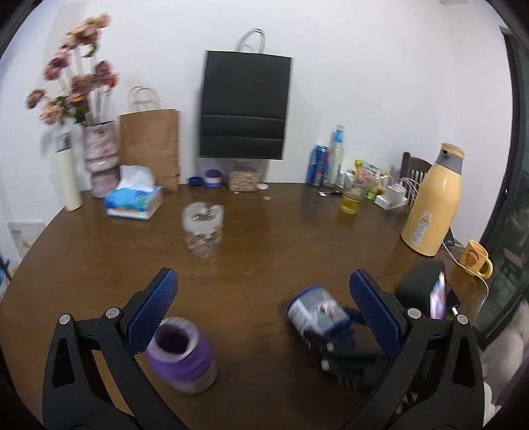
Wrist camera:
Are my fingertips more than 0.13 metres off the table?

yes

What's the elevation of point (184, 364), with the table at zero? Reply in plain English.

It's 0.087 metres up.

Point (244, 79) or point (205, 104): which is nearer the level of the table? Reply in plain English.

It's point (205, 104).

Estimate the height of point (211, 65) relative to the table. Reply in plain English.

Its height is 0.394 metres.

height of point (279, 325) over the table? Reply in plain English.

Its height is 0.000 metres.

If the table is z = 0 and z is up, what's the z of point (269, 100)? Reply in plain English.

Its height is 0.301 metres.

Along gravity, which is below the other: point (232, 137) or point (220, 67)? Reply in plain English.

It's point (232, 137).

